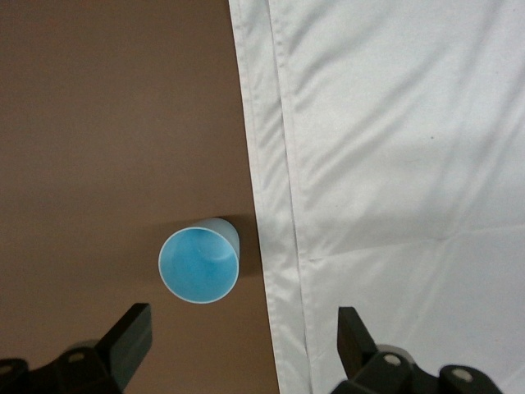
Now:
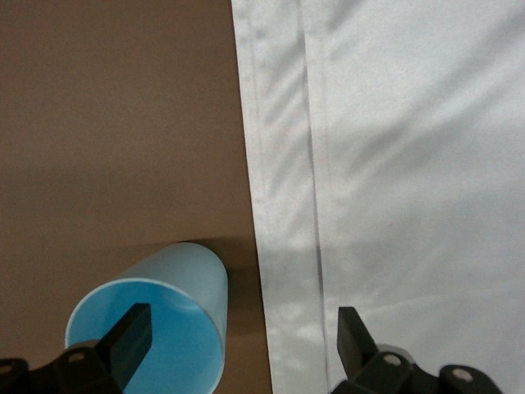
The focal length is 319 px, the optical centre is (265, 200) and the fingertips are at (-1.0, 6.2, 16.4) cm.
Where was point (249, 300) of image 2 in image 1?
[252, 253]
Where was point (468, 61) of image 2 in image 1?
[375, 110]
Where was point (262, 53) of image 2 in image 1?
[257, 107]
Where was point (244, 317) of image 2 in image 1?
[248, 264]
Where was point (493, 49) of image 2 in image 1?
[389, 103]
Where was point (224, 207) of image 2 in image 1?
[236, 196]
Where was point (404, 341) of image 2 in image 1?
[349, 278]
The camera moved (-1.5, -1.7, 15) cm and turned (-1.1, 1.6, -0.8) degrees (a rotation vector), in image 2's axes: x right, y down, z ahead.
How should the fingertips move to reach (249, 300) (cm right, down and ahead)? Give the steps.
In image 1: (252, 253)
Lens distortion: small
Corrected for the turn = (252, 253) rotated by (1.1, -1.6, 0.8) degrees = (242, 247)
Parallax in y = 247 − 300 = -53 px
Pixels from centre = 247 − 200 = 47 px
Depth = (focal length × move down − pixels from centre × move ahead) ÷ parallax = (319 × (-1.7) − 47 × 15) ÷ (-53) = (-542.3 − 705) ÷ (-53) = -1247.3 ÷ (-53) = 23.5 cm
Right of the camera = (x − centre x) × depth ÷ focal length = (249 − 265) × 23.5 ÷ 319 = -1.2 cm
Down from the camera = (y − centre y) × depth ÷ focal length = (300 − 200) × 23.5 ÷ 319 = 7.4 cm
Offset = (right, down, depth) − fingertips = (-1.2, 7.4, 23.5) − (-1.0, 6.2, 16.4) = (-0.2, 1.2, 7.1) cm
Between the fingers? no
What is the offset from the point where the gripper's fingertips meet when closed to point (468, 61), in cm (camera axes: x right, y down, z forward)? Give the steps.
In image 1: (375, 110)
Lens distortion: small
Corrected for the turn = (375, 110) rotated by (1.1, -1.6, 0.8) degrees = (367, 106)
Parallax in x = 367 − 468 = -101 px
Pixels from centre = 367 − 265 = 102 px
Depth = (focal length × move right − pixels from centre × move ahead) ÷ parallax = (319 × (-1.5) − 102 × 15) ÷ (-101) = (-478.5 − 1530) ÷ (-101) = -2008.5 ÷ (-101) = 19.9 cm
Right of the camera ≈ 12.9 cm
Down from the camera ≈ -8.7 cm
Offset = (right, down, depth) − fingertips = (12.9, -8.7, 19.9) − (-1.0, 6.2, 16.4) = (13.9, -14.9, 3.5) cm
Between the fingers? no
